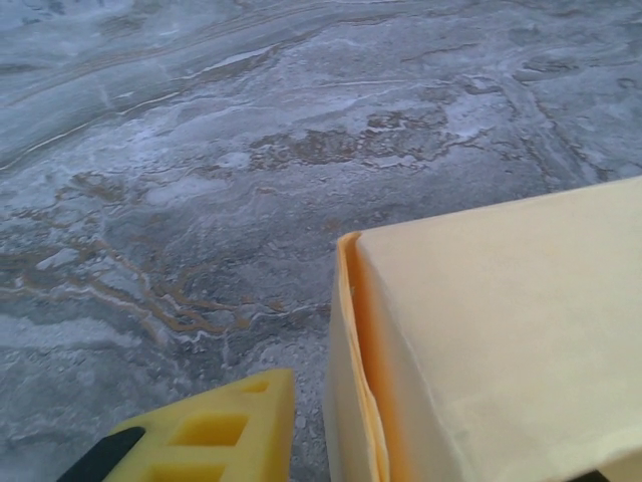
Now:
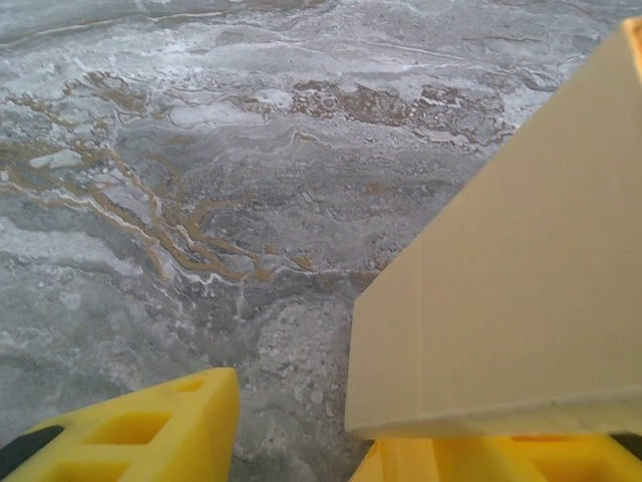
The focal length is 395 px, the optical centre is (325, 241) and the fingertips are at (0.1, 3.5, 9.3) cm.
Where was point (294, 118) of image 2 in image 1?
[253, 176]
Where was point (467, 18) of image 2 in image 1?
[404, 39]
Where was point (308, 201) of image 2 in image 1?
[274, 249]
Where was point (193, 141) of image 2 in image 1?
[168, 216]
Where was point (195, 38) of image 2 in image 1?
[159, 122]
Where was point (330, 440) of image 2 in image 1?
[316, 458]
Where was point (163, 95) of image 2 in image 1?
[137, 181]
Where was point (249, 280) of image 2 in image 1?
[231, 331]
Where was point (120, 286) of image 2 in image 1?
[125, 358]
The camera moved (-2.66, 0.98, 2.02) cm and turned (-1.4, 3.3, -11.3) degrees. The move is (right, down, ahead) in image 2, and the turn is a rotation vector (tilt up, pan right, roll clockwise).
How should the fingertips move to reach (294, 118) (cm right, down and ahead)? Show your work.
In image 1: (253, 176)
Lens distortion: small
Without the rotation = (253, 176) rotated by (1.4, -3.3, 11.3) degrees = (244, 150)
Disparity in x = 244 − 294 = -50 px
Pixels from centre = 244 − 325 = -81 px
Depth = (focal length × move right − pixels from centre × move ahead) ÷ disparity = (395 × (-2.66) − (-81) × 2.02) ÷ (-50) = (-1050.7 − (-163.62)) ÷ (-50) = -887.08 ÷ (-50) = 17.7 cm
Right of the camera = (x − centre x) × depth ÷ focal length = (294 − 325) × 17.7 ÷ 395 = -1.4 cm
Down from the camera = (y − centre y) × depth ÷ focal length = (118 − 241) × 17.7 ÷ 395 = -5.5 cm
From the fingertips = (right, down, depth) − fingertips = (-1.4, -5.5, 17.7) − (0.1, 3.5, 9.3) = (-1.5, -9.0, 8.4) cm
Would closing now pinch that exact spot? no
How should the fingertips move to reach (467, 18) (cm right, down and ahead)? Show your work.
In image 1: (404, 39)
Lens distortion: small
Without the rotation = (404, 39) rotated by (1.4, -3.3, 11.3) degrees = (420, 47)
Disparity in x = 420 − 467 = -47 px
Pixels from centre = 420 − 325 = 95 px
Depth = (focal length × move right − pixels from centre × move ahead) ÷ disparity = (395 × (-2.66) − 95 × 2.02) ÷ (-47) = (-1050.7 − 191.9) ÷ (-47) = -1242.6 ÷ (-47) = 26.4 cm
Right of the camera ≈ 9.6 cm
Down from the camera ≈ -15.1 cm
From the fingertips = (right, down, depth) − fingertips = (9.6, -15.1, 26.4) − (0.1, 3.5, 9.3) = (9.5, -18.6, 17.1) cm
Would closing now pinch that exact spot? no
